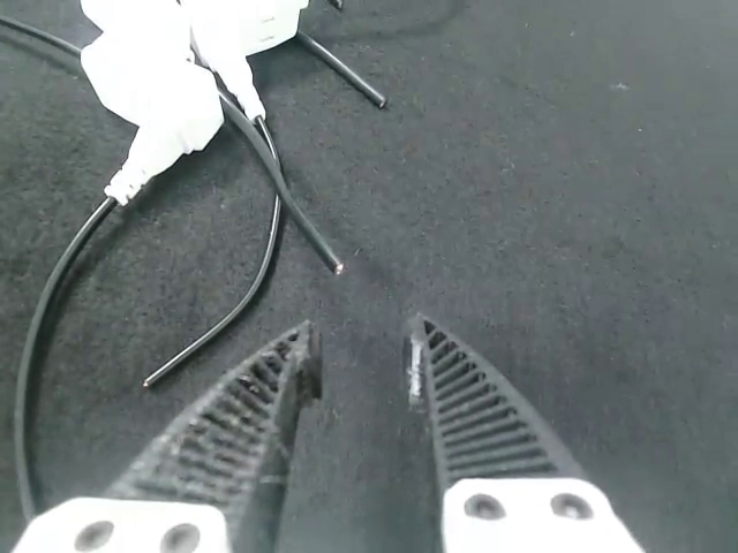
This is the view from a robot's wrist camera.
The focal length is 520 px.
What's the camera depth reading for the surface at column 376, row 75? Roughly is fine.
10in
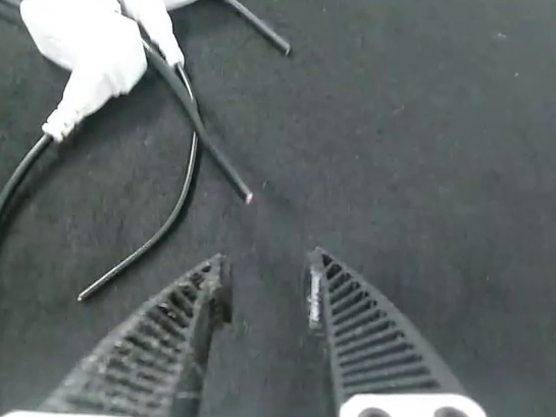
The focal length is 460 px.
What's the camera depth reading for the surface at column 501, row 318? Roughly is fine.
8in
